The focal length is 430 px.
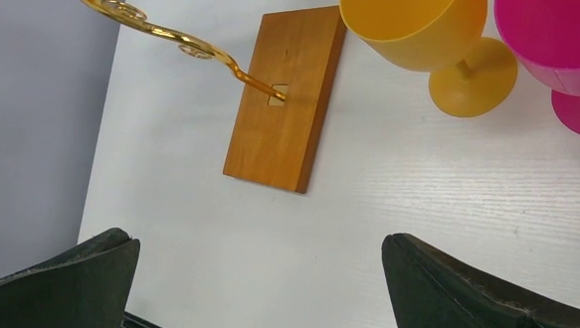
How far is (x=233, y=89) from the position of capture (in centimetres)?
58.9

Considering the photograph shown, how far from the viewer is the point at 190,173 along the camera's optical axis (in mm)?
610

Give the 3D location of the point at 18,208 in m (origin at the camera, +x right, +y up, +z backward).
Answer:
(-0.489, -0.079, -0.738)

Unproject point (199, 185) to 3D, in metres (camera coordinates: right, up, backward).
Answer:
(-0.127, -0.030, -0.593)

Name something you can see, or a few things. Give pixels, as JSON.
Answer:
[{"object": "yellow glass", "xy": [415, 6]}]

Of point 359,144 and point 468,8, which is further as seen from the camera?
point 359,144

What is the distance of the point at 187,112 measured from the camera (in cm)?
64.3

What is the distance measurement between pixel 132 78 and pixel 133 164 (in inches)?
6.59

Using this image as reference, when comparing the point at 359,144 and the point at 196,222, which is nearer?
the point at 359,144

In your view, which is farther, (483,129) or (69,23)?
(69,23)

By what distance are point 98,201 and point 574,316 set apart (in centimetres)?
78.5

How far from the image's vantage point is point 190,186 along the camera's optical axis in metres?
0.604

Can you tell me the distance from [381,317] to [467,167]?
0.515 ft

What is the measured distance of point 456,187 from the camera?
384 mm

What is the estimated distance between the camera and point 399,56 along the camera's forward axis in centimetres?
27.8

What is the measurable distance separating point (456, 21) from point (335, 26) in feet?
0.780

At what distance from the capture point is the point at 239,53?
0.597 m

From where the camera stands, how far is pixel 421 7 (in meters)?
0.314
